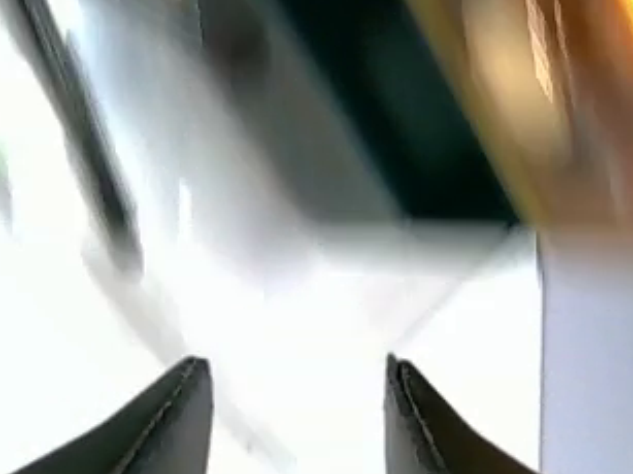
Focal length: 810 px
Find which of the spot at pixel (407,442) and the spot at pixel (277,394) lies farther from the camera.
The spot at pixel (277,394).
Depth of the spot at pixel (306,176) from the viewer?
40.1 cm.
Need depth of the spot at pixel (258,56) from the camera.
35.6 cm.
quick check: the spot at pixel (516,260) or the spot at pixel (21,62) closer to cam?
The spot at pixel (21,62).
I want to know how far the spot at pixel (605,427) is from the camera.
49.4 cm.
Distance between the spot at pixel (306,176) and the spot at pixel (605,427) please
25.5 cm.
